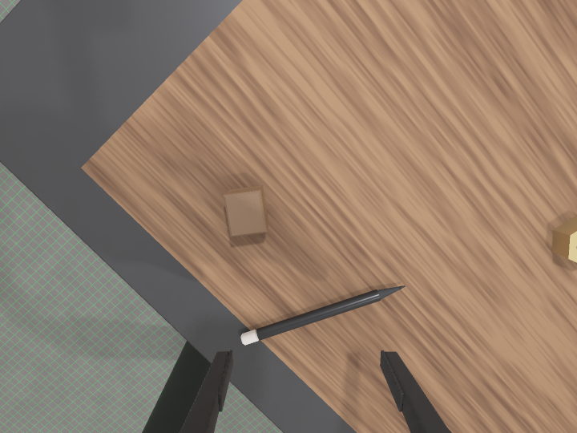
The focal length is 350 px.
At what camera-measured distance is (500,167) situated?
213 mm

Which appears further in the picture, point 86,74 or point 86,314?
point 86,314

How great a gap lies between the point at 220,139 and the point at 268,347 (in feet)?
0.462

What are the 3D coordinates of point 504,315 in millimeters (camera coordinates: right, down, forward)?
(145, 67, 234)

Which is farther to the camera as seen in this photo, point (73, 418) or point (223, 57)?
point (73, 418)

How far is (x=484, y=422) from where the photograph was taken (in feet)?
0.826

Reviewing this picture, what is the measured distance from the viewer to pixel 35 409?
3.134 feet

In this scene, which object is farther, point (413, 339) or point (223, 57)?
point (413, 339)

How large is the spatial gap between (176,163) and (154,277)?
0.076 meters

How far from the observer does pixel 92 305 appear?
2.932 feet

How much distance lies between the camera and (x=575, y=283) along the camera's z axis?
23.0cm

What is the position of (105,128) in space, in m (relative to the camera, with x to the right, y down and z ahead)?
(-0.108, -0.052, 0.205)

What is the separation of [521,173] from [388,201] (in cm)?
8.3

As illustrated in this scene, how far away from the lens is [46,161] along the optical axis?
209 mm

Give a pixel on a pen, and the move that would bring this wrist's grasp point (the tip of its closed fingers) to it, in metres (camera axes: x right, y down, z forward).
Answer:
(316,315), offset (0.010, -0.004, 0.056)

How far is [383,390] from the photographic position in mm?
245

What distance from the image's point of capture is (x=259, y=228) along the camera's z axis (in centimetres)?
19.2

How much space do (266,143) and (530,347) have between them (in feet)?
0.742

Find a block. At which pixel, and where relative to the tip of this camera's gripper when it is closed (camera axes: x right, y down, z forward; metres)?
[246, 211], offset (-0.032, -0.071, 0.023)
